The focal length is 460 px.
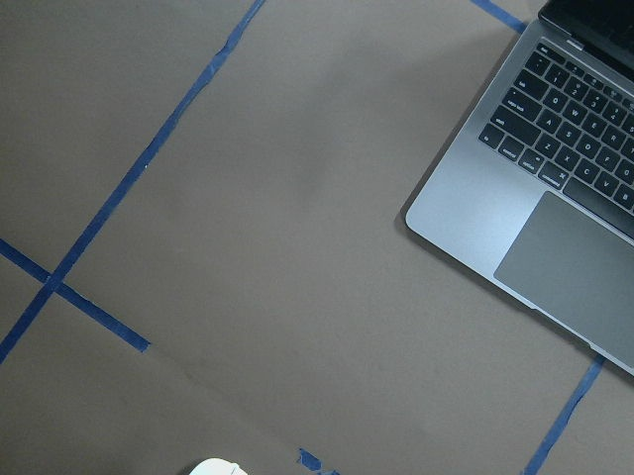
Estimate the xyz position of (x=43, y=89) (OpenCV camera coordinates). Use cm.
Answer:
(-22.6, -12.5, 37.9)

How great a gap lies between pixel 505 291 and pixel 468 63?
0.194 metres

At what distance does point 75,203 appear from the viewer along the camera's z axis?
1.218ft

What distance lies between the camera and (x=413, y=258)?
0.375 m

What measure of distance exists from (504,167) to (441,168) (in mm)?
53

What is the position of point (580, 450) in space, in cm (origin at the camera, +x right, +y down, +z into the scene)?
(20.9, 16.8, 36.4)

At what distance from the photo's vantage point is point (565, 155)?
381mm

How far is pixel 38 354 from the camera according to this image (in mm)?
360

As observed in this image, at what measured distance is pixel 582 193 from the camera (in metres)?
0.379

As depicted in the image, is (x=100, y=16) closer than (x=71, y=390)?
No

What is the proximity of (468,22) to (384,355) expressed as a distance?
0.291 meters

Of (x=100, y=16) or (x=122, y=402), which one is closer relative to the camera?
(x=122, y=402)

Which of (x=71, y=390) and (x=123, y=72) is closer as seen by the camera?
(x=71, y=390)

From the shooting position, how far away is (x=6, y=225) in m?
0.368

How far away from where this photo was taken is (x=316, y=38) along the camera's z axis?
0.390 meters

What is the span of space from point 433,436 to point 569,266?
0.176 meters

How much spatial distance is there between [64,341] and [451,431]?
1.023 feet

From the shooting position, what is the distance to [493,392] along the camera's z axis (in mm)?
367

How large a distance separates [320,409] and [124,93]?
302 millimetres

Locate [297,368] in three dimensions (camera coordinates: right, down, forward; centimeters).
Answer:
(-1.6, 10.2, 36.4)

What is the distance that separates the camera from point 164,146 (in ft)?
1.238
